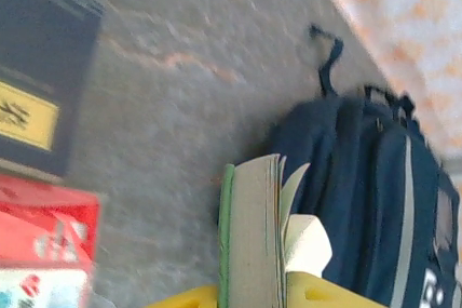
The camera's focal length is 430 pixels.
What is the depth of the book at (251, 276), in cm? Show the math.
Physical span ~ 1.2 cm
Edge pixels: (221, 274), (285, 280)
Span in pixels = sqrt((285 - 221)**2 + (280 - 274)**2) = 64 px
Depth = focal length * physical span / span in pixels = 430 * 1.2 / 64 = 8.1 cm
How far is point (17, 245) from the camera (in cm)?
23.6
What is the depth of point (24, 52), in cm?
25.5
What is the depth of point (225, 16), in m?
0.42
